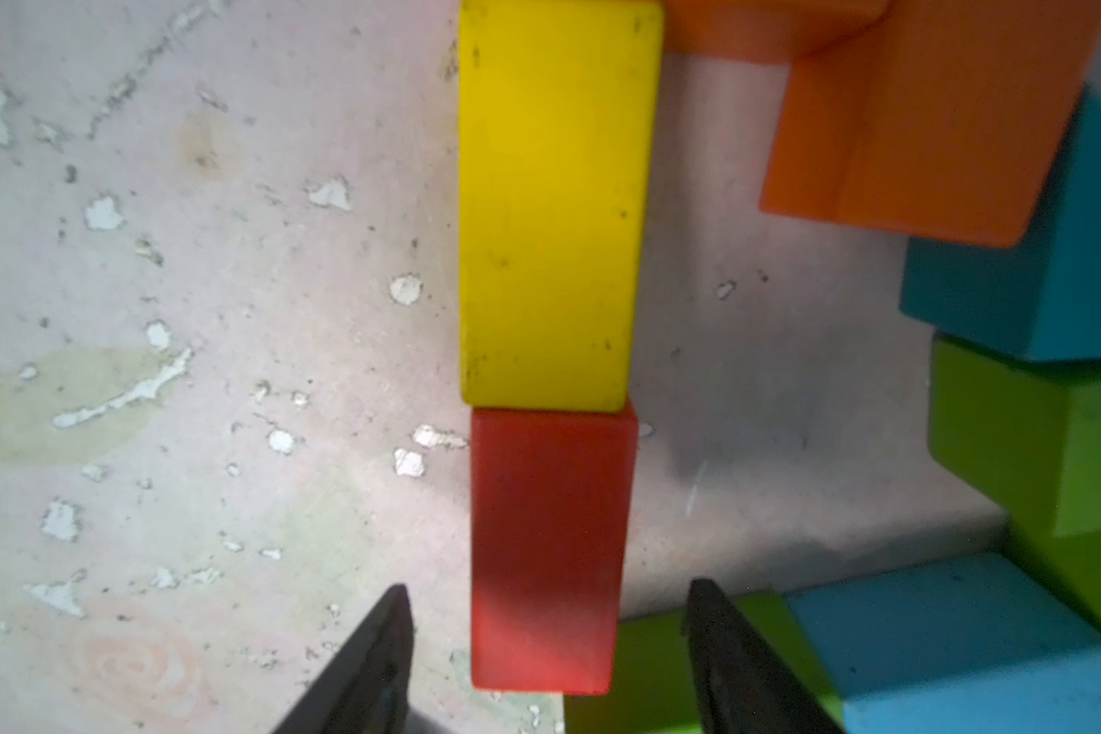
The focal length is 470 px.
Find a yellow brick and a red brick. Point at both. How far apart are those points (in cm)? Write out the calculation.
Yellow brick: at (553, 193), depth ≈ 7.1 cm
Red brick: at (548, 553), depth ≈ 8.7 cm
Difference across the image ≈ 5.8 cm
Depth difference = 8.7 − 7.1 = 1.6 cm
Straight-line distance = √(difference across the image² + depth difference²) = √(5.8² + 1.6²) = 6.0 cm
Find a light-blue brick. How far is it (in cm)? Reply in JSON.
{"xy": [946, 639], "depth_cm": 10.7}
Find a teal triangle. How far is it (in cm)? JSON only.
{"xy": [1054, 265], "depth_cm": 7.2}
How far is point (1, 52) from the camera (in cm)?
8.8
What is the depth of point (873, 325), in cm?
10.5
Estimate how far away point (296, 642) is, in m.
0.130
